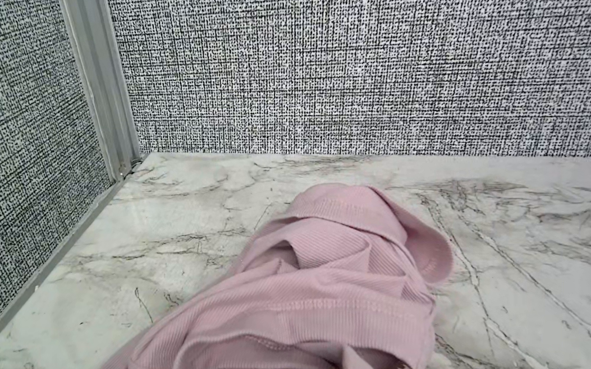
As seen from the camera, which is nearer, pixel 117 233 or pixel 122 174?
pixel 117 233

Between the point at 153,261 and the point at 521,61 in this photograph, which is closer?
the point at 153,261

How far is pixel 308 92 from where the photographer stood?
1.633 feet

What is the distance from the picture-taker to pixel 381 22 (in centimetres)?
46.0

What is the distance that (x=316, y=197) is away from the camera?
25.5cm

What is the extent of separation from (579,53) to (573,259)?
24.8 centimetres

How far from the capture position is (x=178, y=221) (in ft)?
1.198

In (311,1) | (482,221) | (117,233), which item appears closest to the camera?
(117,233)

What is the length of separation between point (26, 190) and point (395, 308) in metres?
0.373

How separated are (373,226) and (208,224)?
18.1 cm

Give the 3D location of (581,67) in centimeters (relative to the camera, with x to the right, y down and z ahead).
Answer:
(30.6, -11.9, 47.4)

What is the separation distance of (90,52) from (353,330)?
0.446 m

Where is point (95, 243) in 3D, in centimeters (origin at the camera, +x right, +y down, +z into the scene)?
(-19.3, 5.3, 33.4)

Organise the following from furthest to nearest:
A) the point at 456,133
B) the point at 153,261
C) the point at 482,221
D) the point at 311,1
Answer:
the point at 456,133
the point at 311,1
the point at 482,221
the point at 153,261

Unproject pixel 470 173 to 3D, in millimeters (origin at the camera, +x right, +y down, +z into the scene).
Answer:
(183, -10, 443)

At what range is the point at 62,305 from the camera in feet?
0.883

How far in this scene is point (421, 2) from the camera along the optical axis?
17.70 inches

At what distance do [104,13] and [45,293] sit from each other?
331 millimetres

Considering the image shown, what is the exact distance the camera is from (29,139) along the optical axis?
0.364m

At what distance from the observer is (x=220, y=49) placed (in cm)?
47.7

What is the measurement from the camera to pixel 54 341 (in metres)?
0.242

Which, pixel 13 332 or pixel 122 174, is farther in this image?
pixel 122 174

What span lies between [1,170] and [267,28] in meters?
0.329
